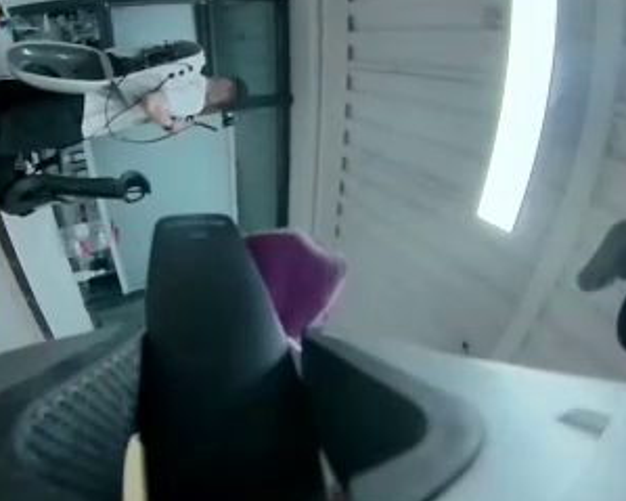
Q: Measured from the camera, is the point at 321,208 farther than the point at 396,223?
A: Yep.
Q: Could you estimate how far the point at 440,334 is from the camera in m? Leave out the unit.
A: 2.50
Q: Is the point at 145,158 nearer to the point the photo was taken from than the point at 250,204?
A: Yep.
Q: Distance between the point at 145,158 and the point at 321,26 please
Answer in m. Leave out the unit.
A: 1.81
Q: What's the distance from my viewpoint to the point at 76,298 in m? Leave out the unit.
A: 2.29
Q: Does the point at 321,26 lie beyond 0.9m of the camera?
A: Yep.
